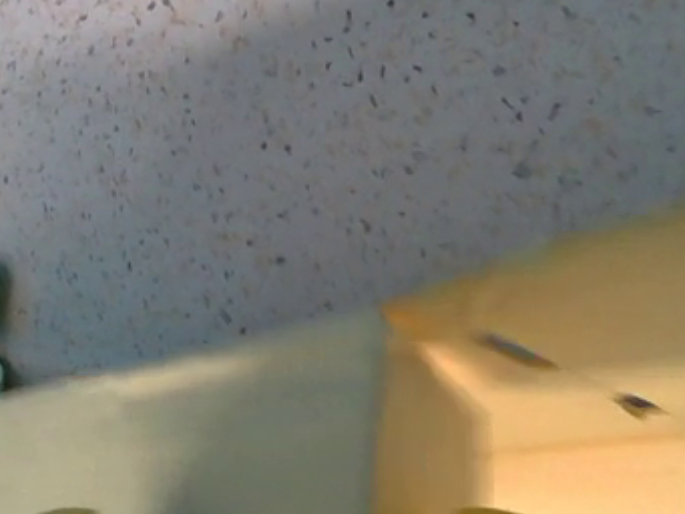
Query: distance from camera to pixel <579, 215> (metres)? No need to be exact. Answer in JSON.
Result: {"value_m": 0.17}
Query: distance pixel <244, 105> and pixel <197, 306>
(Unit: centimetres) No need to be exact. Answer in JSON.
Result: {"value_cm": 6}
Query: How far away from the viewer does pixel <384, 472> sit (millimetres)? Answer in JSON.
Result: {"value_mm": 84}
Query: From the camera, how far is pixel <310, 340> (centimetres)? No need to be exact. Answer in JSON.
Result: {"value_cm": 9}
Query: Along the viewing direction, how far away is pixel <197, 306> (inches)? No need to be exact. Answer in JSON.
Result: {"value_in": 10}
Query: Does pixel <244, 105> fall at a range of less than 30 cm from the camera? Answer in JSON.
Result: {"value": true}
